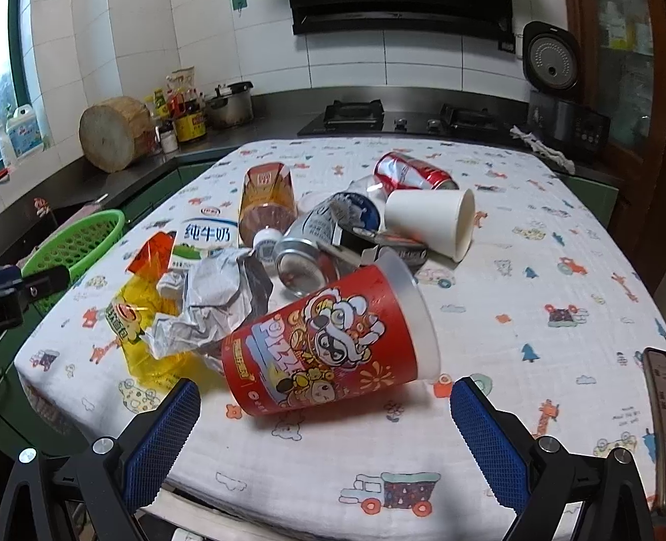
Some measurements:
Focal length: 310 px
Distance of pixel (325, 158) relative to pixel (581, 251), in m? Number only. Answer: 0.502
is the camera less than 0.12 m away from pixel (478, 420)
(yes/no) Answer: Yes.
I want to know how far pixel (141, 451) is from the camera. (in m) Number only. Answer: 0.059
